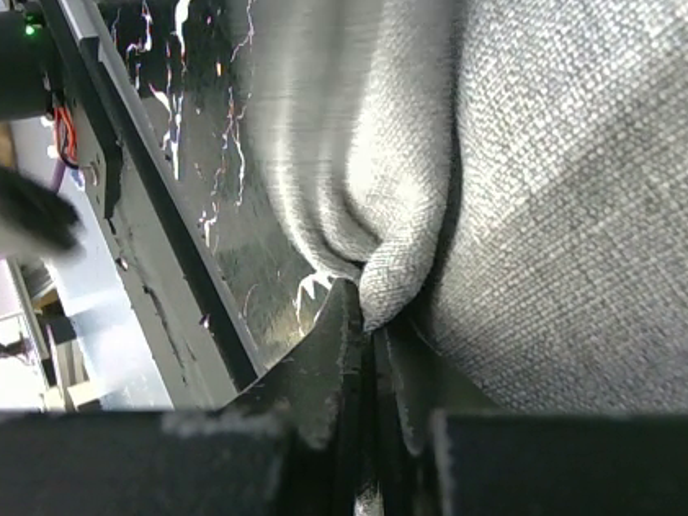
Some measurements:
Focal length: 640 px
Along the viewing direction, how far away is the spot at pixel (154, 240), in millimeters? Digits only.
325

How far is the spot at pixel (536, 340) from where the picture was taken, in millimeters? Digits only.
109

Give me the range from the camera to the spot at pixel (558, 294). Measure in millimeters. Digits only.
102

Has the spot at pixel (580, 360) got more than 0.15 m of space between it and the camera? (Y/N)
N

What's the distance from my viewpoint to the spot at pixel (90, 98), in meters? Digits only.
0.343

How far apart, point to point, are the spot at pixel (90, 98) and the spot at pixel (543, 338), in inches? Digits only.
12.0

